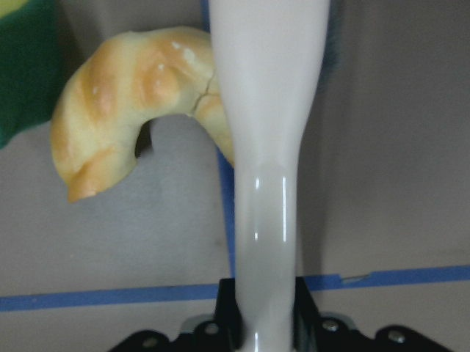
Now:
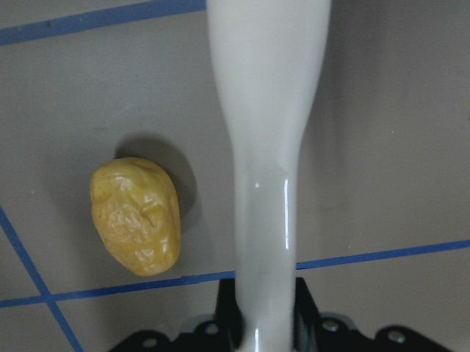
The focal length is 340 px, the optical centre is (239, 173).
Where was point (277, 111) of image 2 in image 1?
moved
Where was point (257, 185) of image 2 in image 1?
moved
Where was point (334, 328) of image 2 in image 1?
on the gripper
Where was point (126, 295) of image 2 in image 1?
out of view
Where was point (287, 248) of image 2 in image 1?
moved
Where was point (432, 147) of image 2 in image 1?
out of view
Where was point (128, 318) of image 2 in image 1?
out of view
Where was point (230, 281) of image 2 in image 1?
on the gripper
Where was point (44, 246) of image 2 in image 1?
out of view
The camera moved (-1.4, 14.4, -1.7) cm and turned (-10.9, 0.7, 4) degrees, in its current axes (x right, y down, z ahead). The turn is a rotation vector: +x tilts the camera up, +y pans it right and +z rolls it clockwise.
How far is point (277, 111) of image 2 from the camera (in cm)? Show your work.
Same point in image 1: it moved, so can't triangulate
Depth ≈ 11.3 cm
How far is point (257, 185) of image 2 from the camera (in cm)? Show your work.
Same point in image 1: it moved, so can't triangulate
Depth ≈ 11.8 cm
